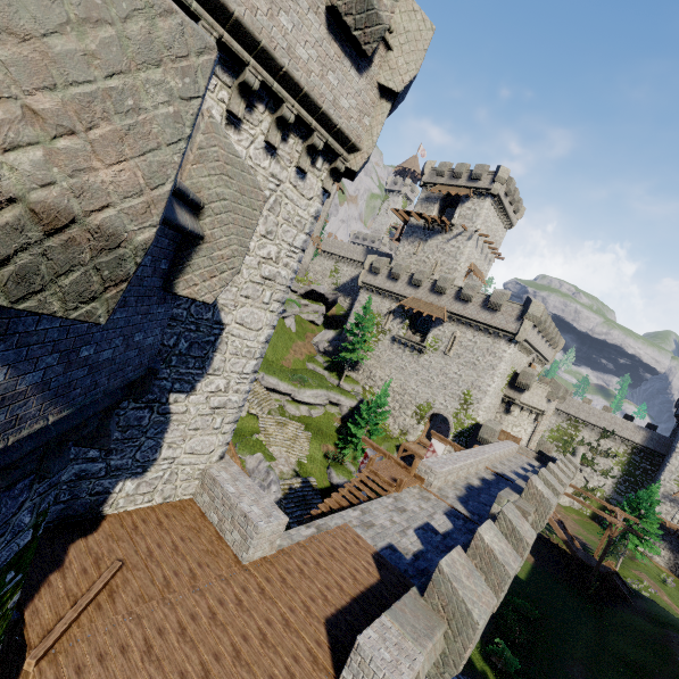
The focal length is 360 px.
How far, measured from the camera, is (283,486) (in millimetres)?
26769

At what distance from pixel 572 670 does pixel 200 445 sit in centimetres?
3016

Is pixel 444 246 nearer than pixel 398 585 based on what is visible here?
No

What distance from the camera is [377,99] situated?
9.26 metres

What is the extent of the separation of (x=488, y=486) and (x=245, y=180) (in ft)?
72.7

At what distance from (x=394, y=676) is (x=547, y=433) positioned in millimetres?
66682

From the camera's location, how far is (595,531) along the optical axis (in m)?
53.1

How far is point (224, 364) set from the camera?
9.22 m

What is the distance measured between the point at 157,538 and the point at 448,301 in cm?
3571

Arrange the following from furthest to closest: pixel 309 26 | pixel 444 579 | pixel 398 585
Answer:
pixel 398 585 > pixel 444 579 > pixel 309 26

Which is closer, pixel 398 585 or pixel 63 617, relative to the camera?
pixel 63 617

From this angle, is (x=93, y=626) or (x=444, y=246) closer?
(x=93, y=626)

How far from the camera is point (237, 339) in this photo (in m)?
9.23

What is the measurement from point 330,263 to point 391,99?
59.5 m

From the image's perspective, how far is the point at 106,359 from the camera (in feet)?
13.0

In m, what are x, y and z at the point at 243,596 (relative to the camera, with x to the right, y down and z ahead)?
(-2.02, 5.42, 7.69)

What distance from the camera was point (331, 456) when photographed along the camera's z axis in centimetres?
3221

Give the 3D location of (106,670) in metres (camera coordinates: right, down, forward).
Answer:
(-3.52, 5.00, 5.50)

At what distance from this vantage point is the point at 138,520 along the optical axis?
852 centimetres

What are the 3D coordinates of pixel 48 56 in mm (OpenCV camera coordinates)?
(-1268, -1234, 1577)

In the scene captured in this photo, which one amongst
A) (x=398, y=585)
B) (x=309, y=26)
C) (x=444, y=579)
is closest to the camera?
(x=309, y=26)

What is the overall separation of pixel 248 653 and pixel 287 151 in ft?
33.3

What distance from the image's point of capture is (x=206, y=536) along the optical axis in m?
8.89
